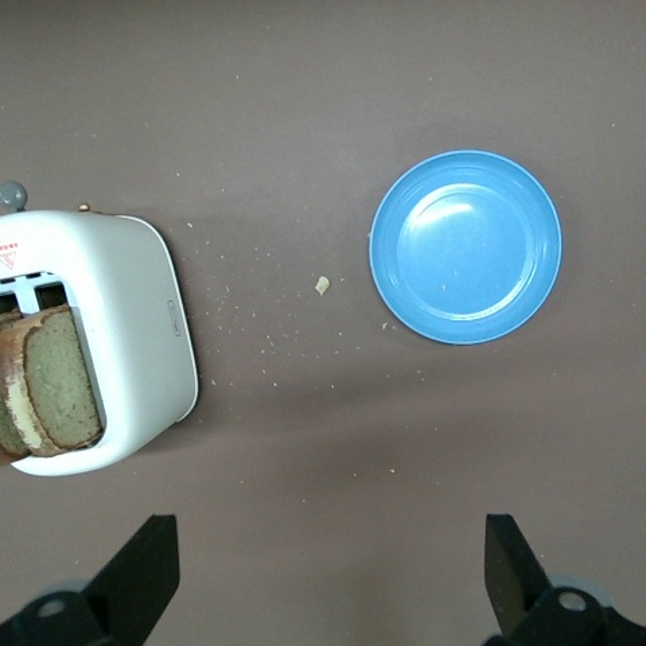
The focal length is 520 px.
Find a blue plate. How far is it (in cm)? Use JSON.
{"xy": [464, 232], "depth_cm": 55.1}
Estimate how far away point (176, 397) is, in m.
0.53
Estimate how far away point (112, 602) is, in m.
0.11
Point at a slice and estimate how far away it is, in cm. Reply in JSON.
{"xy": [46, 386], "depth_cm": 37.8}
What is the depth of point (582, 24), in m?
0.53
